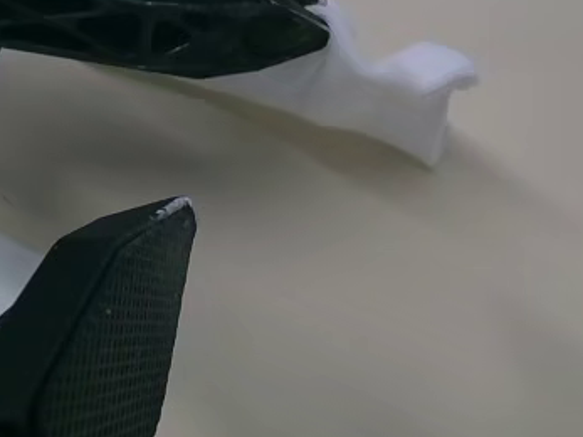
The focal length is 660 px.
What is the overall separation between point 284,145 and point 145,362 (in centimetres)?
12.6

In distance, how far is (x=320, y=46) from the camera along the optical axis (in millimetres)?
146

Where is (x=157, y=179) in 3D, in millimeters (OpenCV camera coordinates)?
(-38, -12, 193)

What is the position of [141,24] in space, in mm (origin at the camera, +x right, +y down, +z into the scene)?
(-30, -38, 131)

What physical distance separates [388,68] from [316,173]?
0.140 feet

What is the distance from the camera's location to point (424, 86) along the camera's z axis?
0.173 metres

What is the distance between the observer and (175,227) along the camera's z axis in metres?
0.098

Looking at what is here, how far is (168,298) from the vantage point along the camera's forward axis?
3.74 inches

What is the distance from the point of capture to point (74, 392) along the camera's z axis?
66 mm

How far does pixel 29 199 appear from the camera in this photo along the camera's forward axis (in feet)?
0.624

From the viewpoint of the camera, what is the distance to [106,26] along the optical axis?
131 mm

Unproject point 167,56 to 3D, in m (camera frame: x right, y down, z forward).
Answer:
(-0.026, -0.034, 0.138)

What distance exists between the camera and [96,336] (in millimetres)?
71

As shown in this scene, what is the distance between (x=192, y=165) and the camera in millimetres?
197
